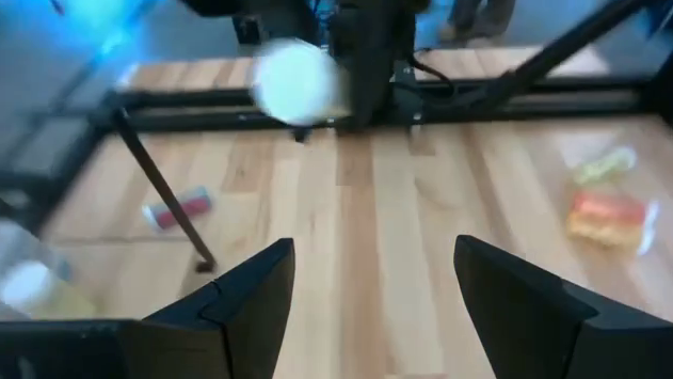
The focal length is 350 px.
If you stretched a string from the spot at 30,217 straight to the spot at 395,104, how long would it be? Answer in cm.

Approximately 42.5cm

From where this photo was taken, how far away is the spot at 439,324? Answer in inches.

Approximately 11.1in

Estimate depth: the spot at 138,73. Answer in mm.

Approximately 573mm

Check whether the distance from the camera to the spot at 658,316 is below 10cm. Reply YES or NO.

NO

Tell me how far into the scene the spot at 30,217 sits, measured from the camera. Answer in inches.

Approximately 14.4in

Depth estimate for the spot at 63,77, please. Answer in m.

Approximately 2.141m

